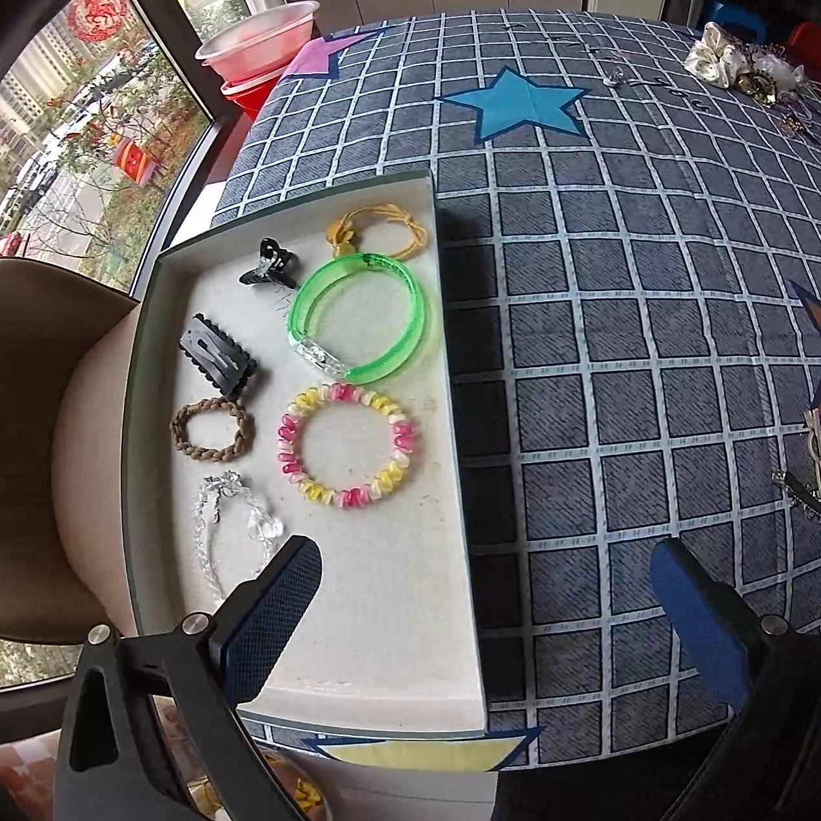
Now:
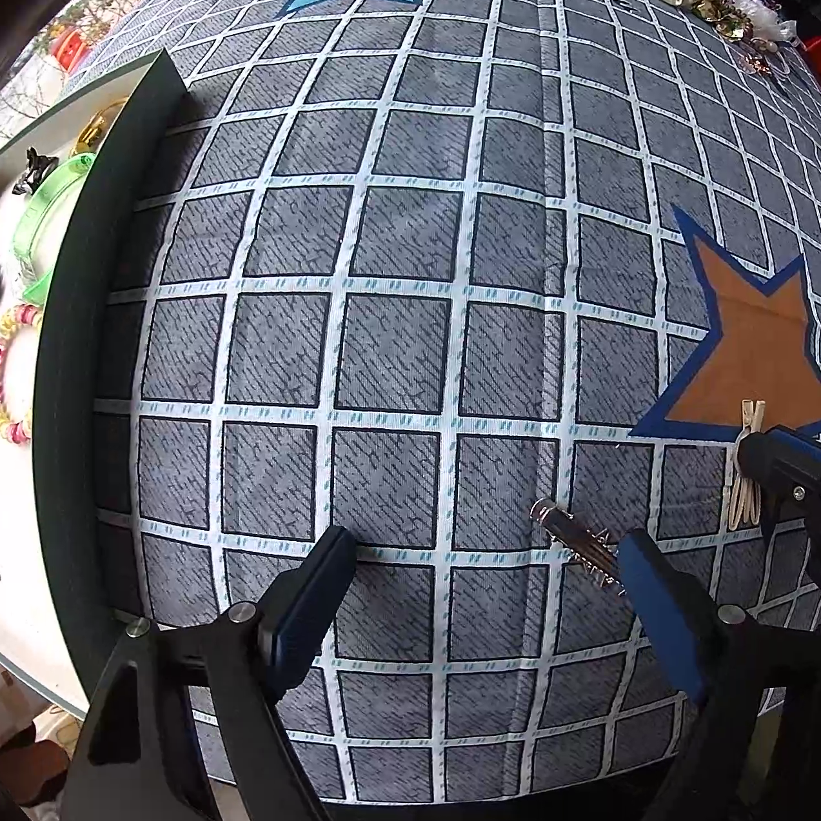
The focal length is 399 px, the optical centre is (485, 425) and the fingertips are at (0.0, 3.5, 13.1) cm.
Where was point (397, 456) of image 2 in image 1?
[707, 459]
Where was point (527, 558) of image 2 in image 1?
[774, 506]
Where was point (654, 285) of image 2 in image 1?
[796, 337]
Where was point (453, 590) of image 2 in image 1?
[743, 534]
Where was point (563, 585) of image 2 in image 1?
[792, 521]
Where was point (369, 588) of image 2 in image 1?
[700, 544]
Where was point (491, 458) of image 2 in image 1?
[749, 451]
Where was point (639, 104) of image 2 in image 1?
[750, 206]
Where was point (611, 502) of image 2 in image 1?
[803, 467]
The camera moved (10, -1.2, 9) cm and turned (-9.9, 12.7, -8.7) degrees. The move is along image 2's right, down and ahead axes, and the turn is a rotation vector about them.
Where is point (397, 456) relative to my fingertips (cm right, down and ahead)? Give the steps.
In image 1: (707, 459)
Lens distortion: too large to triangulate
Depth ≈ 12.2 cm
Right of the camera = (x - centre x) × depth / focal length = (397 - 485) × 12.2 / 399 = -2.7 cm
Down from the camera = (y - centre y) × depth / focal length = (456 - 425) × 12.2 / 399 = 0.9 cm
Offset = (right, down, depth) - fingertips = (-2.7, 0.9, 12.2) - (0.0, 3.5, 13.1) = (-2.7, -2.6, -0.9) cm
Would closing now pinch that exact spot? no
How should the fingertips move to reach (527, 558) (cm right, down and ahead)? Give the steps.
In image 1: (774, 506)
Lens distortion: too large to triangulate
Depth ≈ 13.0 cm
Right of the camera ≈ 1.5 cm
Down from the camera ≈ 4.5 cm
Offset = (right, down, depth) - fingertips = (1.5, 4.5, 13.0) - (0.0, 3.5, 13.1) = (1.5, 1.0, -0.1) cm
Would closing now pinch that exact spot? yes
